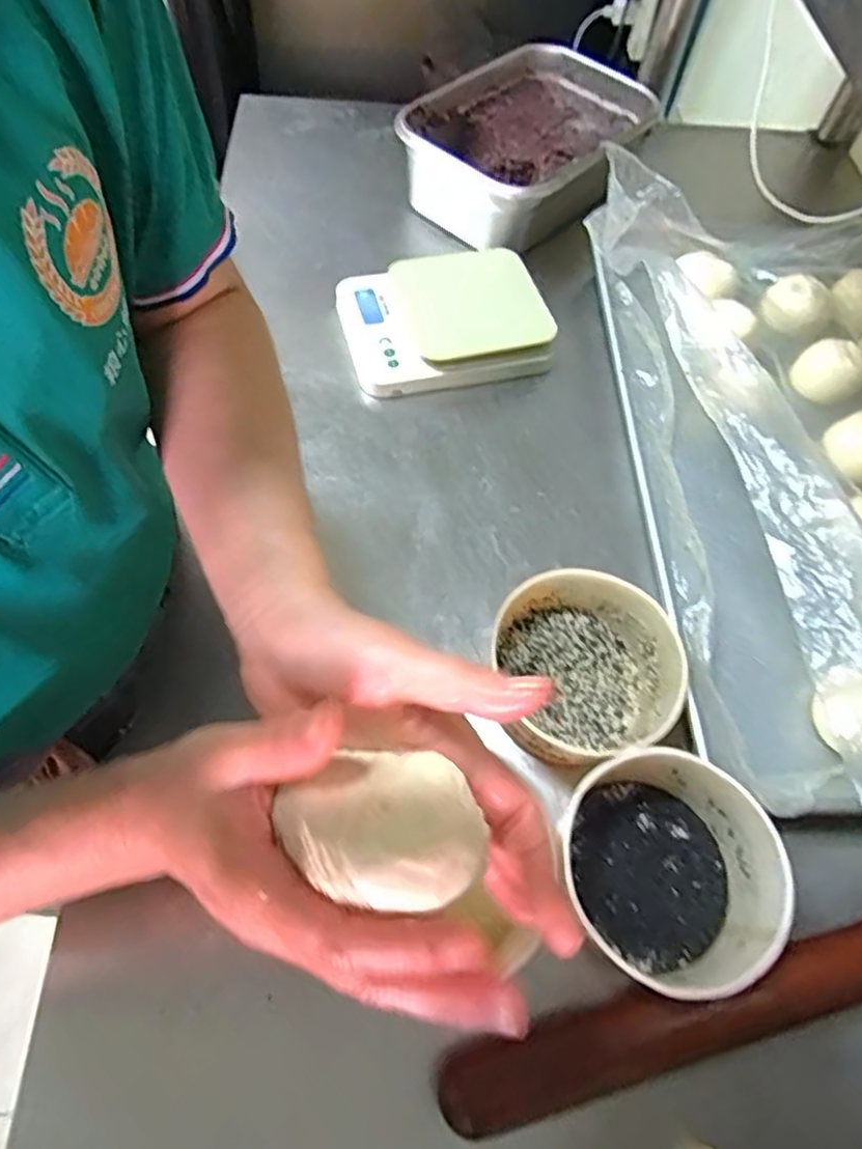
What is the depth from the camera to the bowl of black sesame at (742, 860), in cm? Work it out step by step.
Edge pixels: (676, 748), (676, 1001)
Physical size across the line of sight ≈ 16.0 cm
Size in pixels = 1001 - 748 = 253 px
Focal length ≈ 670 px
Distance = focal length · physical size / size in pixels = 670 · 16.0 / 253 = 42.4 cm
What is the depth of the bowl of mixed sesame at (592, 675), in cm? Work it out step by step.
Edge pixels: (588, 569), (588, 767)
Physical size across the line of sight ≈ 14.1 cm
Size in pixels = 767 - 569 = 198 px
Distance = focal length · physical size / size in pixels = 670 · 14.1 / 198 = 47.7 cm
